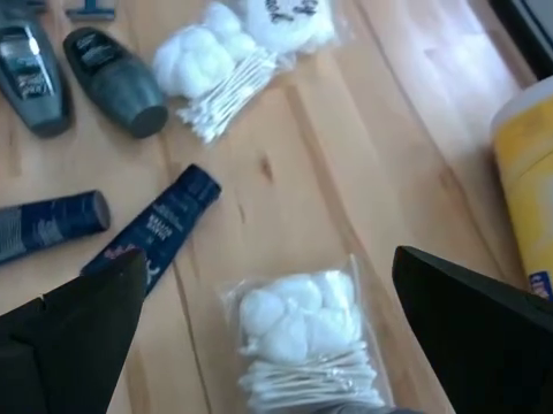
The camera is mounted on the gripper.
- Could you estimate how far the spot at pixel (527, 196) is from the camera, in cm?
- Approximately 26.2 cm.
- From this vantage point, how far off is the spot at pixel (47, 130), in cm?
- Depth: 25.6 cm.
- Tell me the distance from the viewpoint to the spot at pixel (544, 221). Report lengths in cm.
- The depth is 24.9 cm.
- How far away does the spot at pixel (144, 107) sit from the point where this was shot, in cm?
- Roughly 24.3 cm from the viewpoint.
- Estimate the camera's range to the spot at pixel (326, 271). Report lengths in cm.
- Roughly 25.4 cm.
